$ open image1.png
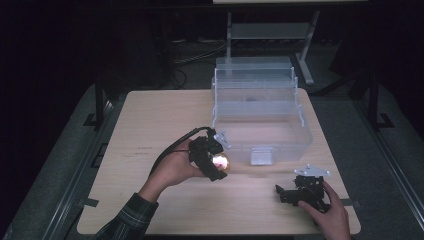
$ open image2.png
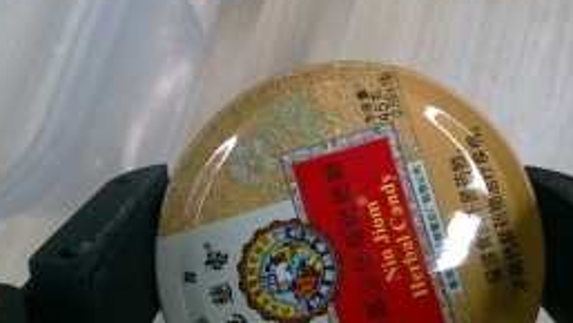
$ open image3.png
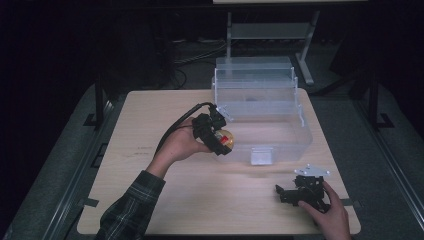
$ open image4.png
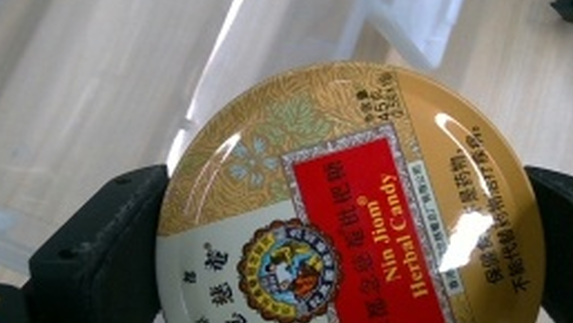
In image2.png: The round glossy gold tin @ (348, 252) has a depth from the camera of 80 mm.
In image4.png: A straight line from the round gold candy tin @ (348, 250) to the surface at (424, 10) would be 146 mm long.
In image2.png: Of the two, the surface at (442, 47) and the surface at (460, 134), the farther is the surface at (442, 47).
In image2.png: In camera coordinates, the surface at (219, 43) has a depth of 233 mm.
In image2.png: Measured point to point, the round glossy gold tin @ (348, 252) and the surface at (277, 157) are 20 mm apart.
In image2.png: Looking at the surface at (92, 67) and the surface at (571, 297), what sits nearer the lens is the surface at (571, 297).
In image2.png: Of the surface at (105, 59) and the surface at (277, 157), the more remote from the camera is the surface at (105, 59).
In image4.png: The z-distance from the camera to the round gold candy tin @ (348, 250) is 81 mm.
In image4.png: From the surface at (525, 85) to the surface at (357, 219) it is 219 mm.
